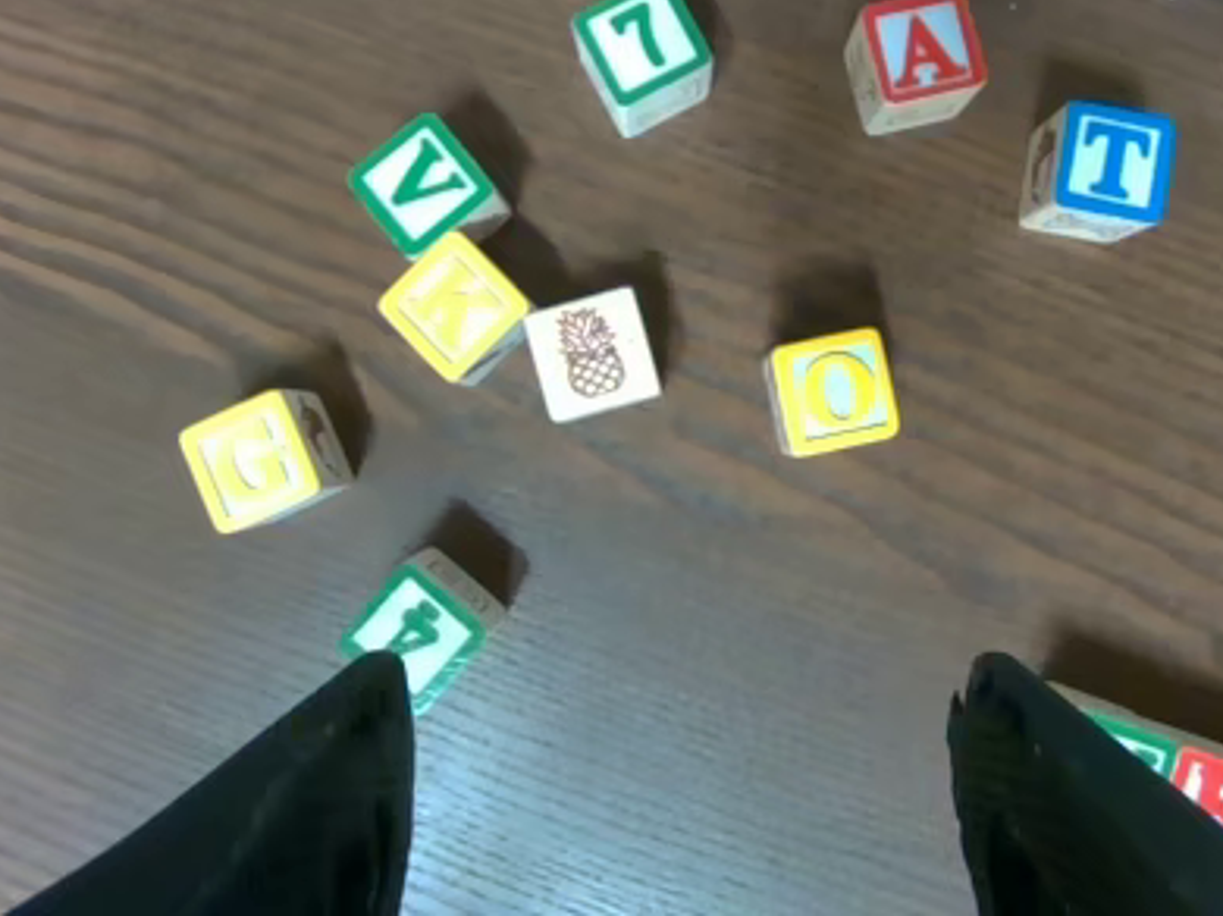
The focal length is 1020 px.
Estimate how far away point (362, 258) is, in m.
0.305
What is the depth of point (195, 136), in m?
0.308
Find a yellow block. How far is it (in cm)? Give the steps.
Position in the image: (456, 305)
Edges: (414, 267), (494, 347)
Size in pixels = √((494 - 414)² + (347 - 267)²) = 113 px
Real size ≈ 3.0 cm
Depth = focal length · real size / size in pixels = 1020 · 3.0 / 113 = 27.1 cm
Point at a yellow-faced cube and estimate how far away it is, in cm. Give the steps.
Position in the image: (832, 393)
Edges: (774, 405), (887, 382)
Size in pixels = √((887 - 774)² + (405 - 382)²) = 115 px
Real size ≈ 3.1 cm
Depth = focal length · real size / size in pixels = 1020 · 3.1 / 115 = 27.5 cm
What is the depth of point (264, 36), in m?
0.310
